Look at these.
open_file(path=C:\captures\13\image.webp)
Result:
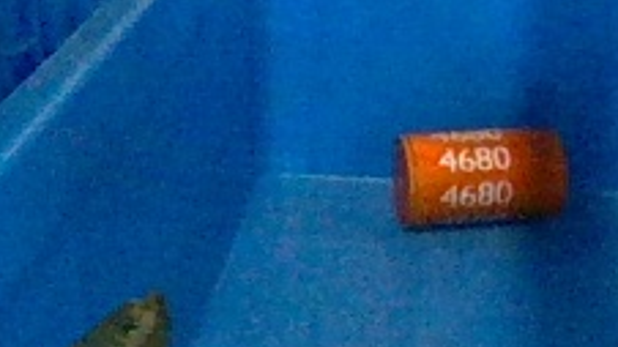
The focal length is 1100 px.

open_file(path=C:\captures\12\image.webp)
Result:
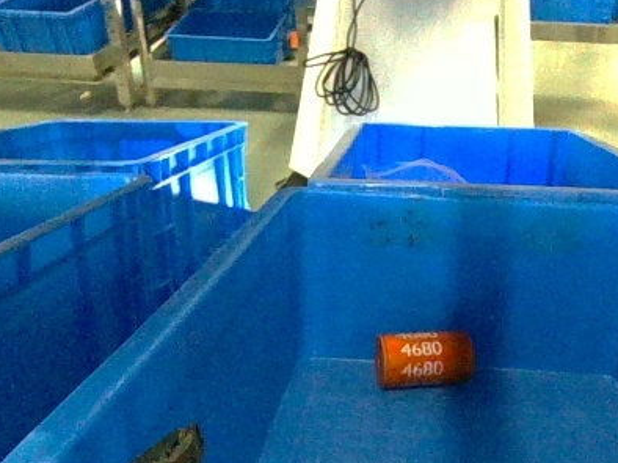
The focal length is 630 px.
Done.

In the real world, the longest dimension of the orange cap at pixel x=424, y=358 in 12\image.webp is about 85 mm.
